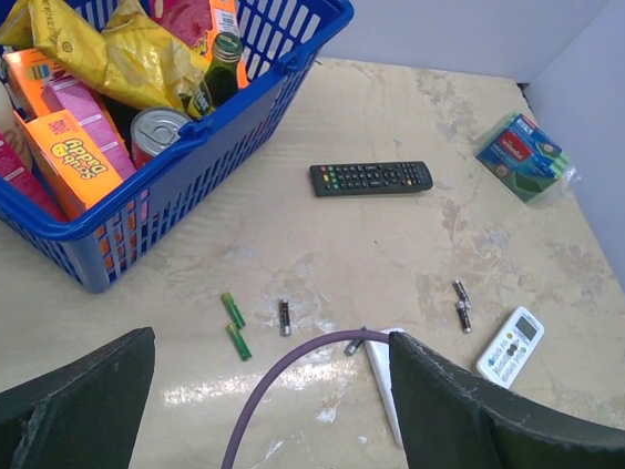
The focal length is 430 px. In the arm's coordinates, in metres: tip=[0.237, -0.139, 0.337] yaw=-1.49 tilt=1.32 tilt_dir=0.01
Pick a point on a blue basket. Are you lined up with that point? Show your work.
Blue basket: at (99, 246)
Going straight down, the gripper lands at: (194, 437)
Gap right in the picture ~ -0.098 m
Gap up in the picture ~ 0.128 m
Picture right, in the arm's axes = (cos(yaw), sin(yaw)) = (cos(-1.49), sin(-1.49)) = (0.081, -0.997)
Picture up, in the arm's axes = (-sin(yaw), cos(yaw)) = (0.997, 0.081)
Move = gap right * picture right + gap up * picture up = -0.098 * (0.081, -0.997) + 0.128 * (0.997, 0.081) = (0.120, 0.108) m
Goal = tip + move = (0.237, -0.139) + (0.120, 0.108) = (0.357, -0.031) m
Length of the move = sqrt(0.120**2 + 0.108**2) = 0.161 m
Lined up (within 0.02 m)? 0.161 >= 0.02, so no
